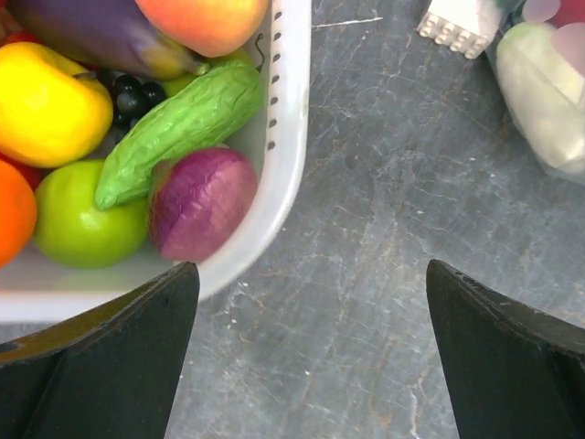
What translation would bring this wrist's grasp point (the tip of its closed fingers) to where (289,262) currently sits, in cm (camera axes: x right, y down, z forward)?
(-0.9, 1.7, 18.9)

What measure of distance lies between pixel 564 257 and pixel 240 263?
0.319 m

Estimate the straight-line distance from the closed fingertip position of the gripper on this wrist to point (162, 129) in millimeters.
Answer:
150

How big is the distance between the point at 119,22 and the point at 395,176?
0.778 ft

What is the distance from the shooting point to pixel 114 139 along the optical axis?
0.307 meters

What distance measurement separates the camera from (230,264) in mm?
190

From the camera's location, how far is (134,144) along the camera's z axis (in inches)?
9.72

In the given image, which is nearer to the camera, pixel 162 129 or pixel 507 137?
pixel 162 129

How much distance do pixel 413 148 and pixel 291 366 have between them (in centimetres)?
21.9

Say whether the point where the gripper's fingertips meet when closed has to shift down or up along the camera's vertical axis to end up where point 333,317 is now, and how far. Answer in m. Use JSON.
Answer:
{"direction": "down", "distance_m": 0.064}

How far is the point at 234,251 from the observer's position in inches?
7.51

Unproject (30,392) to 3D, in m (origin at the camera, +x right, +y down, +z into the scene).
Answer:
(-0.041, 0.027, 0.064)

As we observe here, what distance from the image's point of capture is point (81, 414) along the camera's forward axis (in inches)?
3.06

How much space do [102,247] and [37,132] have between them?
80 mm

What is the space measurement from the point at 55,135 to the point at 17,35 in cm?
7.1

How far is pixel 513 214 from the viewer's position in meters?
0.351

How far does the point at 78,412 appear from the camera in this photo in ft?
0.251

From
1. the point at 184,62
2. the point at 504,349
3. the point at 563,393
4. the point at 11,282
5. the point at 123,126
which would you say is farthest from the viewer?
the point at 123,126

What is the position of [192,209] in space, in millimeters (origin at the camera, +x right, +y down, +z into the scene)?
(-52, -5, 211)

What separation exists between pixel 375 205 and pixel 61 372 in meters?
0.300

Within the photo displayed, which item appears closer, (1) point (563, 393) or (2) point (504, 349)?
(1) point (563, 393)

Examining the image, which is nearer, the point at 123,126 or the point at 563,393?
the point at 563,393

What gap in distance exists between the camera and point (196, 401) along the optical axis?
12.71 inches

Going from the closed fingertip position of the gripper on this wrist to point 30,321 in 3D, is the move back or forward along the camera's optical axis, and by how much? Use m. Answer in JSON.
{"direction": "forward", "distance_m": 0.042}

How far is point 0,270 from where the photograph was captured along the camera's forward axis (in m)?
0.236

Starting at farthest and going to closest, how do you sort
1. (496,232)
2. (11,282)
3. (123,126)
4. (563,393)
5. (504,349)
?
(496,232) > (123,126) > (11,282) > (504,349) > (563,393)

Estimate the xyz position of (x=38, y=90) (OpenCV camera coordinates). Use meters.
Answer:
(-0.152, -0.078, 0.245)
